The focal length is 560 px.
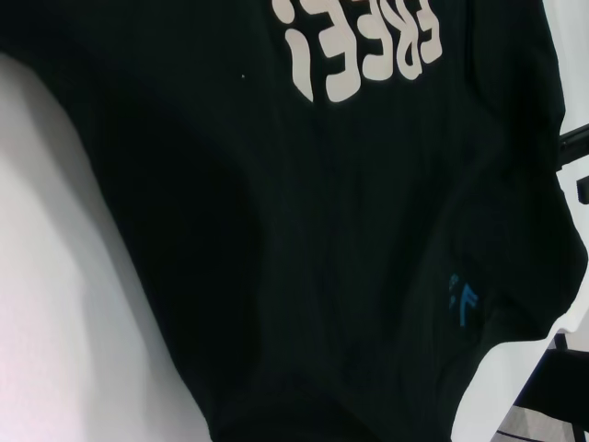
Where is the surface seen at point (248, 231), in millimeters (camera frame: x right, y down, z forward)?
(-12, 2, 172)

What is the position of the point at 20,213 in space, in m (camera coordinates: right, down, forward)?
(-0.071, -0.003, 0.150)

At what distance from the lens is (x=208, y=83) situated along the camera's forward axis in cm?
17.0

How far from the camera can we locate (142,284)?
0.563ft

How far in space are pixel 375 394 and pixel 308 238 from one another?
78mm

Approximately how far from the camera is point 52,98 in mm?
161

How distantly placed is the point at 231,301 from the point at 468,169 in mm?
233

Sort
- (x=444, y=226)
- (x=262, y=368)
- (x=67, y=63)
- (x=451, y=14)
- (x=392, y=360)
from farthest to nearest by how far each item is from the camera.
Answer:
1. (x=451, y=14)
2. (x=444, y=226)
3. (x=392, y=360)
4. (x=262, y=368)
5. (x=67, y=63)

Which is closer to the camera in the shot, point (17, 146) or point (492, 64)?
point (17, 146)

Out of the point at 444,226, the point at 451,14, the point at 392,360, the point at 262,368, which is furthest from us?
the point at 451,14

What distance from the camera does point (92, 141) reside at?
0.156 metres

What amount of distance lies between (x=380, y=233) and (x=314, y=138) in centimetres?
6.3

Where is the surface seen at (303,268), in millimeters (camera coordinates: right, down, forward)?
(6, 17, 211)

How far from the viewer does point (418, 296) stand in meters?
0.288

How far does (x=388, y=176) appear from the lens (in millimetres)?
291

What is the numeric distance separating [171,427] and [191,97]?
10.3 centimetres

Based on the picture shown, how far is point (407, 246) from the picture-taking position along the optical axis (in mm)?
292

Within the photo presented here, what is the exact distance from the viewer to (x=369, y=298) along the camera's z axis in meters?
0.260

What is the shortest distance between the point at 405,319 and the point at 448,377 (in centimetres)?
6.1

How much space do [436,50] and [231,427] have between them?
0.266m

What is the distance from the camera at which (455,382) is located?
0.317 m

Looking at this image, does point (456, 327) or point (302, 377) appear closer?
point (302, 377)

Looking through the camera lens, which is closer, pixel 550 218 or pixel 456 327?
pixel 456 327
